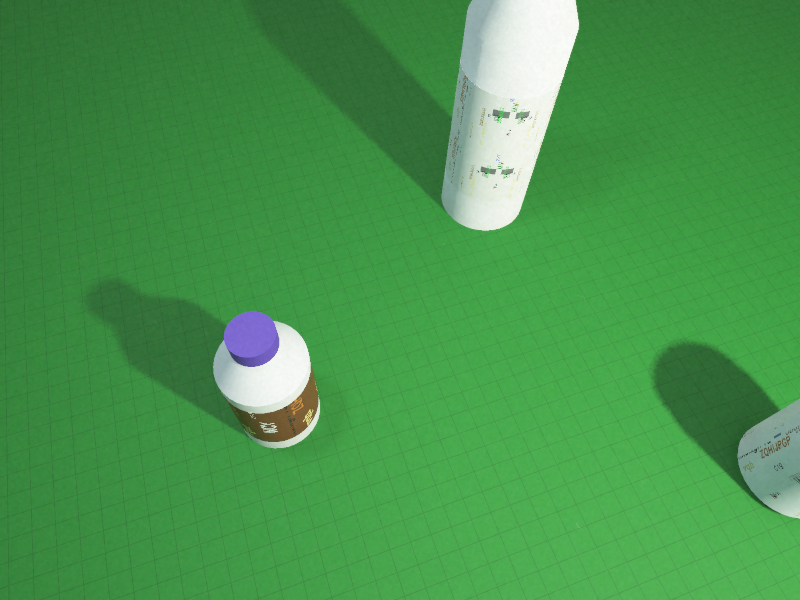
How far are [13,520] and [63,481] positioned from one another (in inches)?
1.45

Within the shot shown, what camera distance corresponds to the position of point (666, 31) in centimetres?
70.2

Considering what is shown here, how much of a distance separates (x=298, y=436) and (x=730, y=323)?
369 millimetres

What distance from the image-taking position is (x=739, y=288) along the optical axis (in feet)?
1.69

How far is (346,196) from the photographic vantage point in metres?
0.56

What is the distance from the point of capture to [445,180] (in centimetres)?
53.0

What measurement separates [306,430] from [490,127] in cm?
26.1

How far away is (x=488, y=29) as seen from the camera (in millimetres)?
382

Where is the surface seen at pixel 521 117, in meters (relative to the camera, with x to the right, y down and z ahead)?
(0.088, -0.132, 0.426)

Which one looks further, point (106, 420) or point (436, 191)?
point (436, 191)

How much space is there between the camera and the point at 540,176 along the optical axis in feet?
1.89

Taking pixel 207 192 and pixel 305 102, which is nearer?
pixel 207 192

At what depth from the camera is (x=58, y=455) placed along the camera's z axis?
42.3cm

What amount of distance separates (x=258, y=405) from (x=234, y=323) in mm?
53

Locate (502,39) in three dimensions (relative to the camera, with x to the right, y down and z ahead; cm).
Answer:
(6.6, -16.8, 37.9)

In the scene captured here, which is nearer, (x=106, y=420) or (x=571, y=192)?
(x=106, y=420)

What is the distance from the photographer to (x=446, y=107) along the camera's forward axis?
622 millimetres

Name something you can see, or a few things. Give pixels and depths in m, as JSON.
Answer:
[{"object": "bottle", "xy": [267, 380], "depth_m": 0.351}]
